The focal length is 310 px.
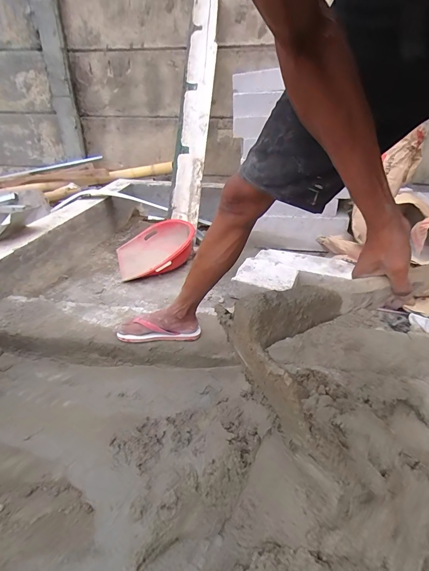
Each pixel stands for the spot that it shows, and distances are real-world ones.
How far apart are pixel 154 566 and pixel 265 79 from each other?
1885 millimetres

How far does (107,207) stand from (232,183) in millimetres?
1370

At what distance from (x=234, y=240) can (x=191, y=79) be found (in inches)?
59.34

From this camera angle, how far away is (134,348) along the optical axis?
90.4 cm

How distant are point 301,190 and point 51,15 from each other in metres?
2.522

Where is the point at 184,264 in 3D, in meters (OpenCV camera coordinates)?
(-0.145, -0.103, 1.518)

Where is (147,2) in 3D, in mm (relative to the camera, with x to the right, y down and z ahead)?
(-412, -1742, 1951)

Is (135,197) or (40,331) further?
(135,197)

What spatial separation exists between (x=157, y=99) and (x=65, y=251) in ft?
4.405

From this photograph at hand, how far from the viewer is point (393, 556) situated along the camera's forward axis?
0.499 metres

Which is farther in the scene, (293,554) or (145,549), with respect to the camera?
(145,549)

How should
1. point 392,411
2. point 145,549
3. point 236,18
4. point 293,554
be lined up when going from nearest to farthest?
point 293,554
point 145,549
point 392,411
point 236,18

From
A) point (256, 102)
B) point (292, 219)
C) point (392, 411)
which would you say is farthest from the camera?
point (292, 219)

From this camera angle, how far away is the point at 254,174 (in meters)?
0.590

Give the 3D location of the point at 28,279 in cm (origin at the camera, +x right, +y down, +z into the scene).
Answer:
(-72.0, -2.1, 120.5)

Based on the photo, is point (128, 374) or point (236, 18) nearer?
point (128, 374)

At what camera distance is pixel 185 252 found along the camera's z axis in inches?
57.33

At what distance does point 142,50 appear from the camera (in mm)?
2073

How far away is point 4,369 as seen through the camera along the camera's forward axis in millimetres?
920

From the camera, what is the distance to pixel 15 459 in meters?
0.700

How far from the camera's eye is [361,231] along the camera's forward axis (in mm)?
1455

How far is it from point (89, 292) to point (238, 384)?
2.655 feet

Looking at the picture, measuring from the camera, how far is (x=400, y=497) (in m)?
0.564
